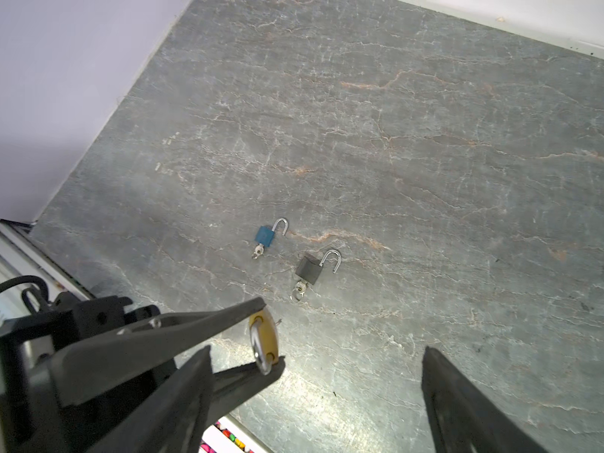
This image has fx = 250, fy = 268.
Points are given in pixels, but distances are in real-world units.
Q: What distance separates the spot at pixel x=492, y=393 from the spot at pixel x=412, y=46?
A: about 20.1 in
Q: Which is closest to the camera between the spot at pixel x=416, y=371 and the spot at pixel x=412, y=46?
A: the spot at pixel x=416, y=371
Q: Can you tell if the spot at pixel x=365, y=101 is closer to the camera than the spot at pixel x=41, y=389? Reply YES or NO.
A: NO
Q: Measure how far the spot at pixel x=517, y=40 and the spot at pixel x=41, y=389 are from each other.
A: about 25.4 in
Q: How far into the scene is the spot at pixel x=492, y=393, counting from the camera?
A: about 12.1 in
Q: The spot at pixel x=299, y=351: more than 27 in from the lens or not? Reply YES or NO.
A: NO
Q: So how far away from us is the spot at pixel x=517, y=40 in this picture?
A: about 15.4 in
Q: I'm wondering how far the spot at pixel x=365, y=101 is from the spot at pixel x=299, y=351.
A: about 15.3 in
